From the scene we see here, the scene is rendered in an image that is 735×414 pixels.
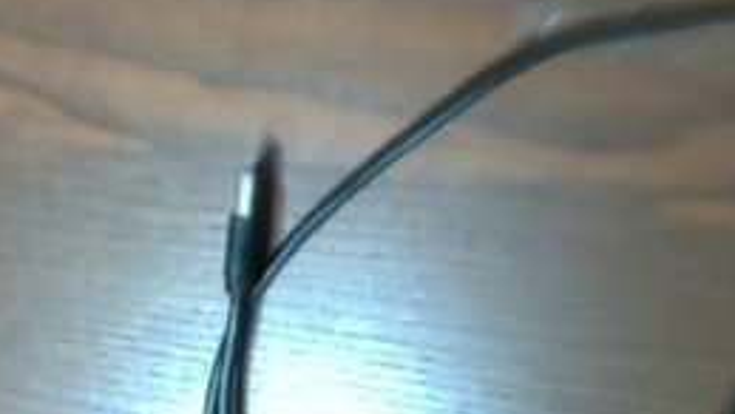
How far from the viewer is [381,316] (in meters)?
0.259

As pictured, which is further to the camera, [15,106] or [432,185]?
[15,106]

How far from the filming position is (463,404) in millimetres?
258

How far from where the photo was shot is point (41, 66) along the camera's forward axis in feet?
0.874

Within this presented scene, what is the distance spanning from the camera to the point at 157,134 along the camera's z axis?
10.35 inches

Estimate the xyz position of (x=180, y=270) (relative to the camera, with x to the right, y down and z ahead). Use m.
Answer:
(-0.055, 0.019, 0.269)

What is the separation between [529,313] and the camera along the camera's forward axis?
0.820ft

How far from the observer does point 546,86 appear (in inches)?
9.38

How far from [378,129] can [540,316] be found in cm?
6.7

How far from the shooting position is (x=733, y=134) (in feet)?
0.757

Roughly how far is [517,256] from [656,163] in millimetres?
43

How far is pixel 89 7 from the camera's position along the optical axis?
26.0cm

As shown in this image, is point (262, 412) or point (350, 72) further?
point (262, 412)

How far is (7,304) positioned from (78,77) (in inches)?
2.97

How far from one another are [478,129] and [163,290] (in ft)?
0.341

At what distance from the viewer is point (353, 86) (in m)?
0.249

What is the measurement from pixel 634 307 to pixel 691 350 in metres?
0.019

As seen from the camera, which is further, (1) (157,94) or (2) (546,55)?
(1) (157,94)

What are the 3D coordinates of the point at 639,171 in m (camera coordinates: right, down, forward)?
(0.070, -0.009, 0.237)

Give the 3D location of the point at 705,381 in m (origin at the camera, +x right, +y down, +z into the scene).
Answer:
(0.090, 0.047, 0.244)

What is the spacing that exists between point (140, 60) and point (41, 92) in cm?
3.3
